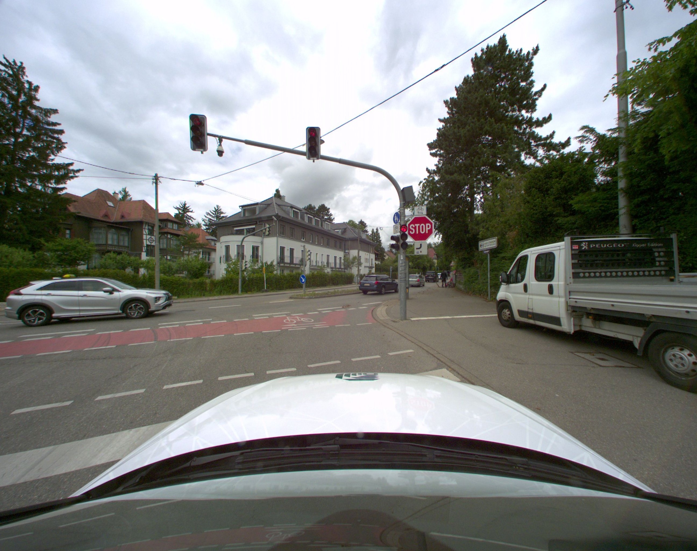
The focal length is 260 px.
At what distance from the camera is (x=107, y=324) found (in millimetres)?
8844

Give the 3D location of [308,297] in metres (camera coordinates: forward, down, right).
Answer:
(16.83, 1.51, -2.90)

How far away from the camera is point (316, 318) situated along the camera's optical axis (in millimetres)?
9361

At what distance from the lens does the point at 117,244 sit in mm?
40344

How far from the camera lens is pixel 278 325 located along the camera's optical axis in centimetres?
806

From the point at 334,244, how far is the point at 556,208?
44.1 meters

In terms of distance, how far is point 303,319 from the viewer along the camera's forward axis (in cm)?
913

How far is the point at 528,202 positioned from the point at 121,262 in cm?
4011

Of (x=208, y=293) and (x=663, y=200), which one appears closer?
(x=663, y=200)

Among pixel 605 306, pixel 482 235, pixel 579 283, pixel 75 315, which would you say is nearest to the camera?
pixel 605 306

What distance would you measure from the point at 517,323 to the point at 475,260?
12.9 m

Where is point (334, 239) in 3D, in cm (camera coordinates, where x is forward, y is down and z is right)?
(5085, -662, -365)

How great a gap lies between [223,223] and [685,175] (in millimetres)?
43343

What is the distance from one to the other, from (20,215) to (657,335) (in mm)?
44022

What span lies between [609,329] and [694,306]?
1.68m

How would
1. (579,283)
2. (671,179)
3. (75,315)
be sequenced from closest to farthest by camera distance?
(579,283)
(671,179)
(75,315)

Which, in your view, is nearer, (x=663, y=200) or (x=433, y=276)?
(x=663, y=200)

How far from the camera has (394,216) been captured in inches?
371

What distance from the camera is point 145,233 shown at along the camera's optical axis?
4237 cm

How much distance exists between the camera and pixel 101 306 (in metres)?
9.59

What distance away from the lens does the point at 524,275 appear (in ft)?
20.7

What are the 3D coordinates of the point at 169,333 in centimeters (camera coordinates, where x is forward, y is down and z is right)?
(710, 159, -501)

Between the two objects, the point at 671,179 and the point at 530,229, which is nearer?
the point at 671,179
